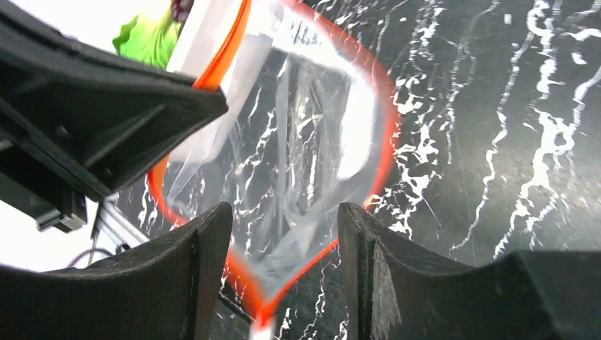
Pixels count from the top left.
Depth reading at point (379, 307)?
=> 72 mm.
Tell me the distance from the camera to point (285, 100).
=> 427 mm.
What is the Euclidean distance between point (585, 27) and point (285, 100)?
=> 310 mm.
Is point (170, 316) nearer the camera than point (585, 27), or is it the reverse?
=> Point (170, 316).
